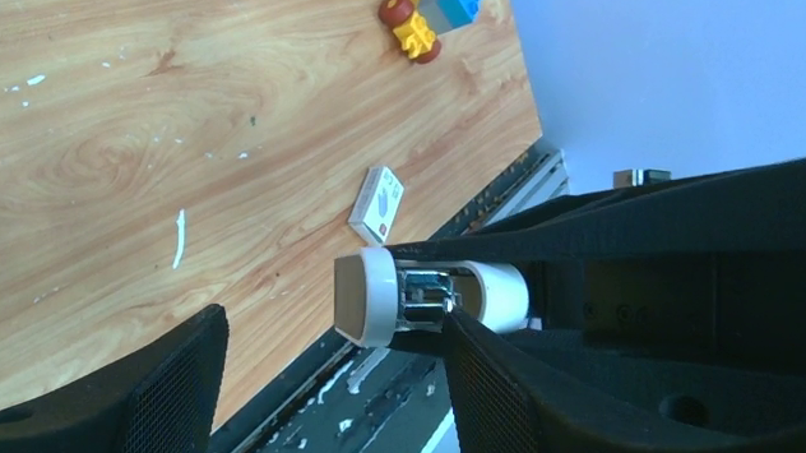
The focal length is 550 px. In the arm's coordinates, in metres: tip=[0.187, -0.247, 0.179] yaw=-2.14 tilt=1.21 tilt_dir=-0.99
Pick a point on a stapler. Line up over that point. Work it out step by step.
Stapler: at (370, 299)
Going straight down, the gripper lands at: (73, 318)
Offset right in the image ≈ 0.001 m
Offset up in the image ≈ 0.004 m
Image right, in the arm's axes = (cos(yaw), sin(yaw)) = (cos(-2.14), sin(-2.14)) = (-0.539, -0.842)
Image up, in the arm's axes = (-sin(yaw), cos(yaw)) = (0.842, -0.539)
Move = offset right * image right + offset up * image up = 0.001 * (-0.539, -0.842) + 0.004 * (0.842, -0.539) = (0.003, -0.003) m
New position = tip + move = (0.187, -0.247) + (0.003, -0.003) = (0.190, -0.250) m
Distance to move = sqrt(0.003^2 + (-0.003)^2) = 0.004 m
Lined up to begin with (within 0.02 m)? 0.004 < 0.02, so yes
